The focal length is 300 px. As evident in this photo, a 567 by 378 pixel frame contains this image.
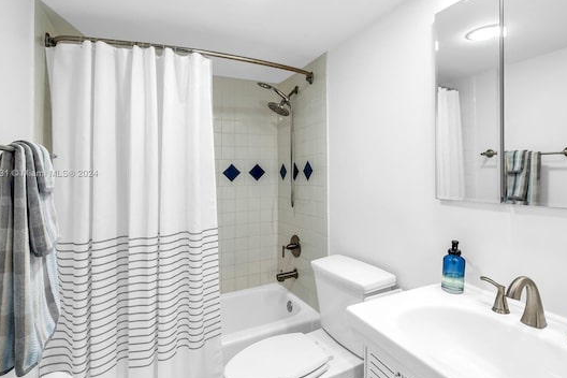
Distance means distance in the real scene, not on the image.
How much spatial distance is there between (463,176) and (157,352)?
5.56ft

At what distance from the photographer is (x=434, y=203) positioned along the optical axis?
129 cm

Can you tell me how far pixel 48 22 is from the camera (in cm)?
160

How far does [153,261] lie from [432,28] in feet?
5.67

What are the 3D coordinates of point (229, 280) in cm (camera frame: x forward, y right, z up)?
(267, -45, -78)

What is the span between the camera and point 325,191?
2.08 meters

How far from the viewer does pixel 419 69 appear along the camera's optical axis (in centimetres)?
132

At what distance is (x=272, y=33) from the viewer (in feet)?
5.78

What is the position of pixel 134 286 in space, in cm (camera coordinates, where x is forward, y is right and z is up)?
(159, -74, -48)

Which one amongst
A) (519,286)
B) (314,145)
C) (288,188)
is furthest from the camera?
(288,188)

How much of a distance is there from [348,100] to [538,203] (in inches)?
45.0

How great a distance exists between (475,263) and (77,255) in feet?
5.77

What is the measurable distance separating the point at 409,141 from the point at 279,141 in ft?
5.10

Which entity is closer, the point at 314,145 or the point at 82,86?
the point at 82,86

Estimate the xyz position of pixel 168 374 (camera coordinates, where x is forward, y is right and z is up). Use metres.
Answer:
(1.63, -0.58, -0.94)

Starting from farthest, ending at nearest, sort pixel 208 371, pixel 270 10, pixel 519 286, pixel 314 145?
1. pixel 314 145
2. pixel 208 371
3. pixel 270 10
4. pixel 519 286

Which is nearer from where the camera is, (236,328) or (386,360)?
(386,360)

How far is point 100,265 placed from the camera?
5.10 feet

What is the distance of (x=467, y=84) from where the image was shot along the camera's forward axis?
3.69 feet

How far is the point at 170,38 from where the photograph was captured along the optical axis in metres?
1.86

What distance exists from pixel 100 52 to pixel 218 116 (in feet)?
3.58

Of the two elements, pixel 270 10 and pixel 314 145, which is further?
pixel 314 145

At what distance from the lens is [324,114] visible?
6.76ft
